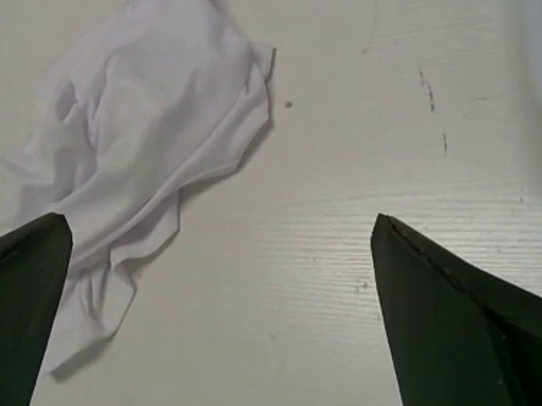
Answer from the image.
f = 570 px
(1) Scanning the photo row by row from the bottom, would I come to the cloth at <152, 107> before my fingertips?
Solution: No.
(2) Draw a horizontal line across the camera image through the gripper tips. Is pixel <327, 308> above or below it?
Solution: Pixel <327, 308> appears below the gripper tips in the camera image.
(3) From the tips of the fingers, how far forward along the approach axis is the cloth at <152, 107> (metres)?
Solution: 0.236 m forward.
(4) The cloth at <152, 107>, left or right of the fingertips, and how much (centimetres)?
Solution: My estimate is 6.8 cm left.
